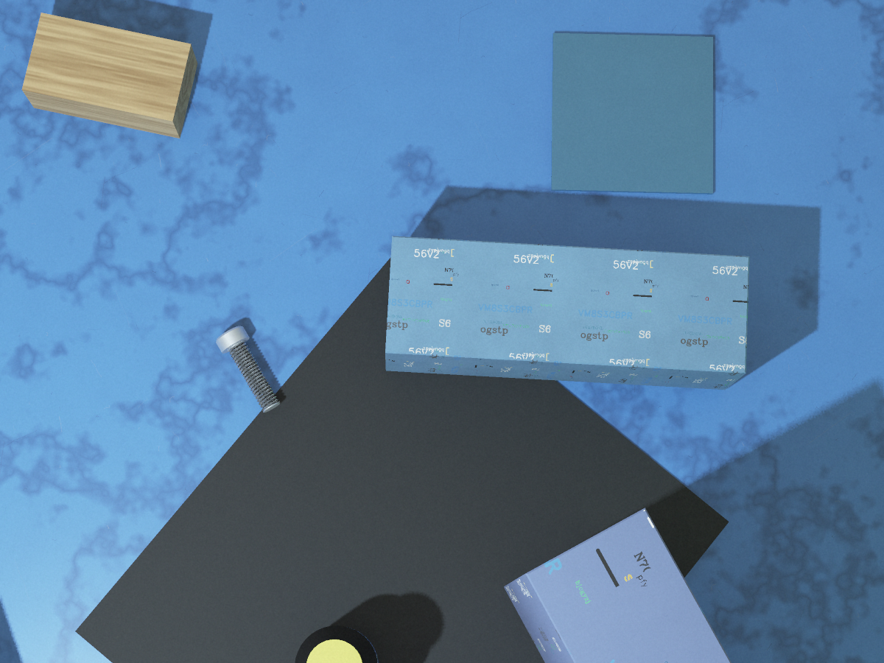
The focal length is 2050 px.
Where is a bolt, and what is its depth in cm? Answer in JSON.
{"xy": [247, 366], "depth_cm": 120.5}
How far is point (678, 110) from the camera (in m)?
1.249
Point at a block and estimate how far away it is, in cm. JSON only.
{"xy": [110, 75], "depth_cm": 120.5}
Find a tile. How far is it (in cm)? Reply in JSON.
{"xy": [632, 113], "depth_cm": 124.8}
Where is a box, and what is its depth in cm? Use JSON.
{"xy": [566, 313], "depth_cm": 115.3}
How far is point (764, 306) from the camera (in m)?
1.234
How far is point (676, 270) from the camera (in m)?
1.158
